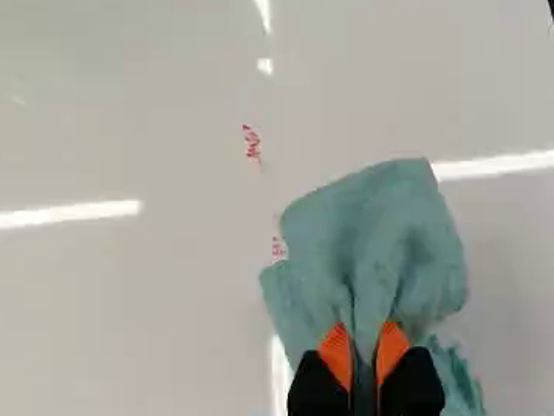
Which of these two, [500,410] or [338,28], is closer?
[500,410]

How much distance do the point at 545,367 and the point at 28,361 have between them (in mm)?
384

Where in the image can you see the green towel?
[378, 252]

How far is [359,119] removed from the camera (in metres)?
0.326

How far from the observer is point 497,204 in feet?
0.893

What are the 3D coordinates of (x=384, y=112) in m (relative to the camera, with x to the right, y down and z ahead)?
(0.093, -0.082, 0.323)

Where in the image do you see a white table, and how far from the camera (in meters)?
(54,337), 0.306 meters

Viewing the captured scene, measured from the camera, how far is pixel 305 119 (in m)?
0.337

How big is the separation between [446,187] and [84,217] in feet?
0.966

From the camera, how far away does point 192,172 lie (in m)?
0.340

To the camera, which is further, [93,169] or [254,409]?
[93,169]

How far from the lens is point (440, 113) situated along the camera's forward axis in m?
0.312

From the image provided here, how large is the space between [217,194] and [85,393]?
7.03 inches

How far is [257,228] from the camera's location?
12.25 inches

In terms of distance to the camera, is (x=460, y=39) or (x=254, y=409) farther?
(x=460, y=39)

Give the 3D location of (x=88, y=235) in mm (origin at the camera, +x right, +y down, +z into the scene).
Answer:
(-146, 25, 335)

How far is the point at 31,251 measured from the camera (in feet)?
1.097

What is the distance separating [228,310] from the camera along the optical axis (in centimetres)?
29.1
